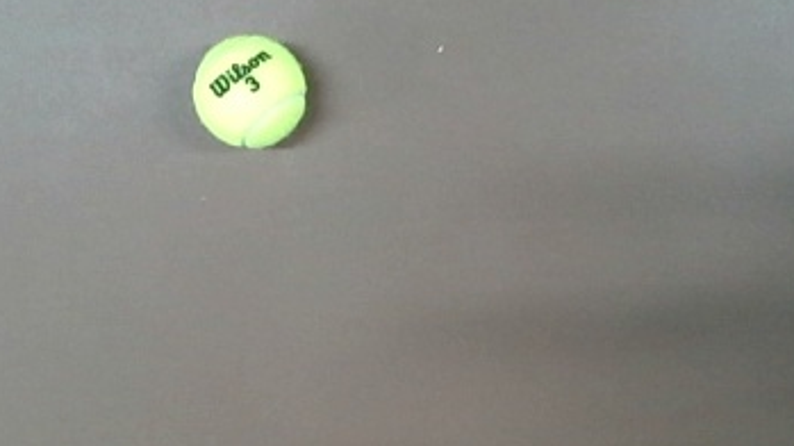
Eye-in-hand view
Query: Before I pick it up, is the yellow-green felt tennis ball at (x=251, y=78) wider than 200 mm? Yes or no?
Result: No
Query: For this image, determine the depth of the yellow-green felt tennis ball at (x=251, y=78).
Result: 514 mm
